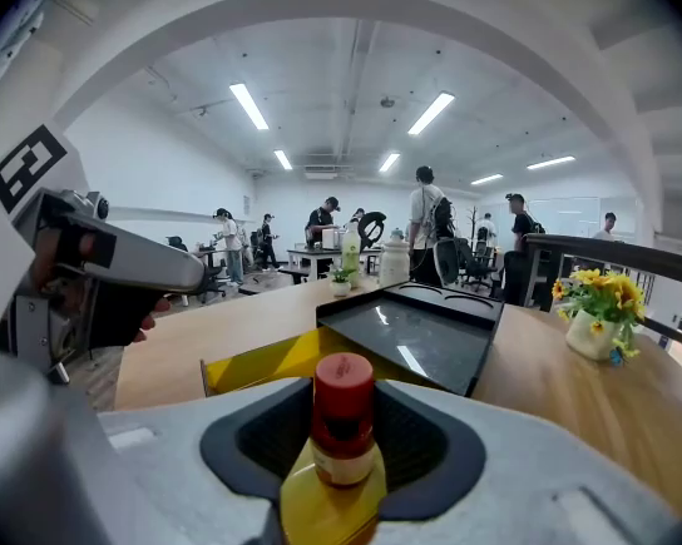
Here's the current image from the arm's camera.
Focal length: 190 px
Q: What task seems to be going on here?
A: The gripper seems to be picking up or moving a small container with a red cap at the table.
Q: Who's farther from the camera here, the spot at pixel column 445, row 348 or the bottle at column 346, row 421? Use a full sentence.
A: Measured from the camera, the farther of the spot at pixel column 445, row 348 and the bottle at column 346, row 421 is the spot at pixel column 445, row 348.
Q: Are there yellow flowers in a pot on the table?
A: Yes, a light-coloured pot of yellow flowers stands on the right side of the table.
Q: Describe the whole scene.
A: A gripper holds a red-capped container over a wooden table, which also has a dark, shiny tray-like object and potted plants on it. Behind the table is a bright white room with long ceiling lights, desks and office chairs. Several people are standing around in the background.
